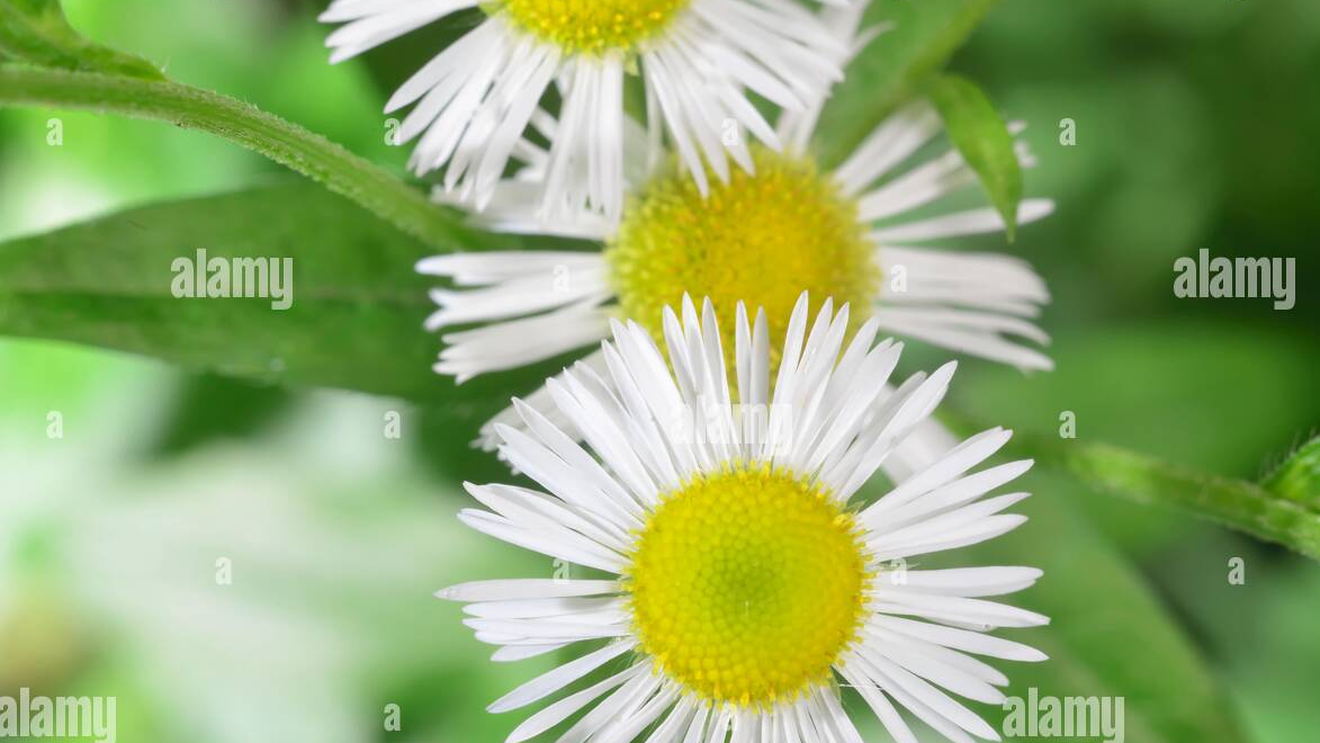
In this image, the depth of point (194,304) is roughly 2 inches.
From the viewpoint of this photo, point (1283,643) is 3 inches away.
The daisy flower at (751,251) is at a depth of 2 inches.
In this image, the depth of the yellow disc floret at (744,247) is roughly 2 inches.
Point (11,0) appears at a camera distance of 2 inches.
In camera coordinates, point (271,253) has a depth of 2 inches.
